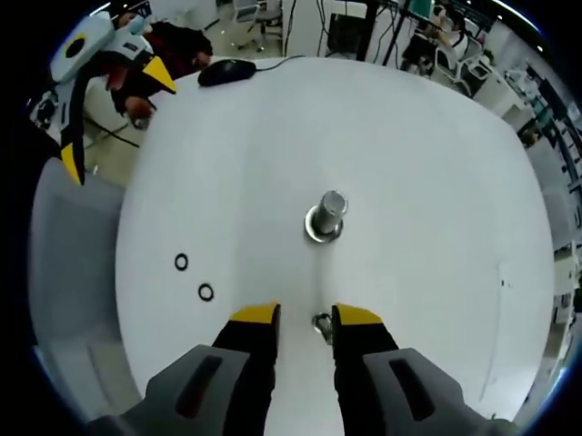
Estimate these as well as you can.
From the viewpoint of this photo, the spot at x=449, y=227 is 19.3cm away.
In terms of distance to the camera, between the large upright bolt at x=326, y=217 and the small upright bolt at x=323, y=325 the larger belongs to the small upright bolt.
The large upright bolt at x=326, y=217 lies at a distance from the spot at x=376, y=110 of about 22.3cm.
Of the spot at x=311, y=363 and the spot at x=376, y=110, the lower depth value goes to the spot at x=311, y=363.
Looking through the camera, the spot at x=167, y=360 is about 14.1cm away.
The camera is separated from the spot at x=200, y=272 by 17.3cm.
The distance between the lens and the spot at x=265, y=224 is 18.8cm.
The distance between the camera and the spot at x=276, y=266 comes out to 17.7cm.
